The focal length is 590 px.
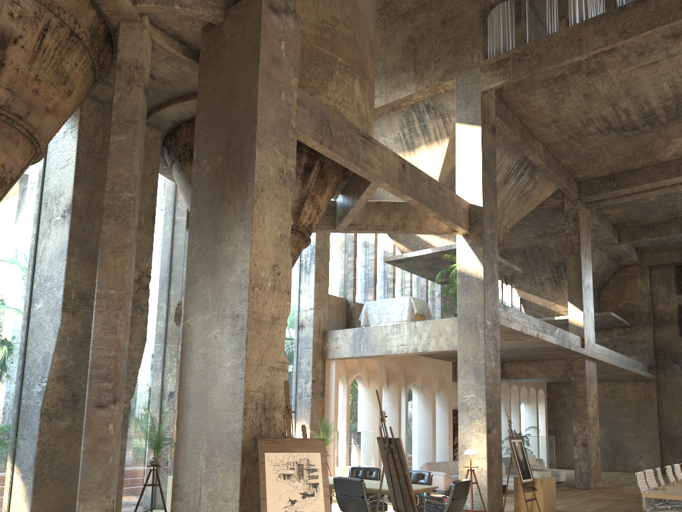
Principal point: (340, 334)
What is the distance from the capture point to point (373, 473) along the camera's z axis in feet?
36.9

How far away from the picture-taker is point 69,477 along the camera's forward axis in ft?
27.1

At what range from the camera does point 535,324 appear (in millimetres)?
14665

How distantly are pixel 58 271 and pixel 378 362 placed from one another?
9.54m

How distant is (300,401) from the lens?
1459 centimetres

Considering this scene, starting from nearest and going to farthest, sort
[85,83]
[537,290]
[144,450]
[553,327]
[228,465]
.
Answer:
[228,465], [85,83], [553,327], [537,290], [144,450]

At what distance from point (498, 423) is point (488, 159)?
5.59 metres

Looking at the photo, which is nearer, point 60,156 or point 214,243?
point 214,243

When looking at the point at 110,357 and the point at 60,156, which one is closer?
the point at 110,357

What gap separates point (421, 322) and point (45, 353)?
306 inches

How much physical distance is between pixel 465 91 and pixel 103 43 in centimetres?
816

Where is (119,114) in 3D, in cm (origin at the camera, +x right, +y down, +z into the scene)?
(-255, -254, 675)

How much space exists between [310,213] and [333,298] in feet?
18.8

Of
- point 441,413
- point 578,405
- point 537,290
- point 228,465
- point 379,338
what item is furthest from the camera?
point 537,290

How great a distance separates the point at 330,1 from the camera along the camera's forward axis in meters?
9.20

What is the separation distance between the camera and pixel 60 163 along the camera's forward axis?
8.67 m

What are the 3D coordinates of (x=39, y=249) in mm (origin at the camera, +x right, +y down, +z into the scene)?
(-4487, -1272, 8713)

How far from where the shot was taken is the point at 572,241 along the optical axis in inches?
716

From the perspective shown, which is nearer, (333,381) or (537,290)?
(333,381)

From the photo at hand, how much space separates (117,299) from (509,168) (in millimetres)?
12822

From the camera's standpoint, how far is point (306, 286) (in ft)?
49.2

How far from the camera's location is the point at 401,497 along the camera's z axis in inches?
279

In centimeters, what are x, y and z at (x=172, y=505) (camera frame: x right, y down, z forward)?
(-181, 183, 630)
